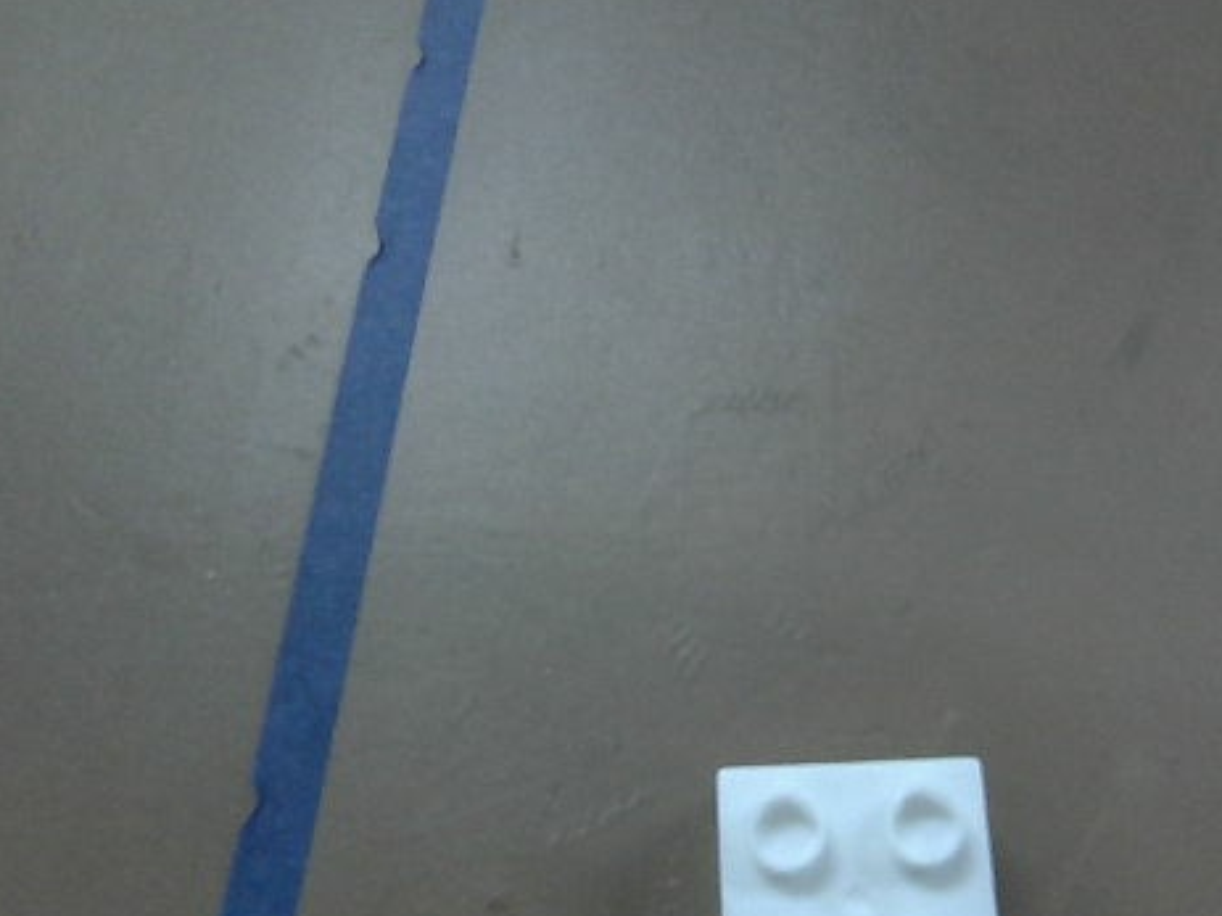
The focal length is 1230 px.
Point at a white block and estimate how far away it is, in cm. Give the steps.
Location: (856, 864)
Endpoints: (723, 911), (992, 899)
Apparent size = √((992 − 723)² + (911 − 899)²) = 269 px
Real size ≈ 3.1 cm
Depth = focal length × real size / apparent size = 1230 × 3.1 / 269 = 14.2 cm
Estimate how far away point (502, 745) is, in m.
0.167
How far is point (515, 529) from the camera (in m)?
0.177
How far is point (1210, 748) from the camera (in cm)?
16.5
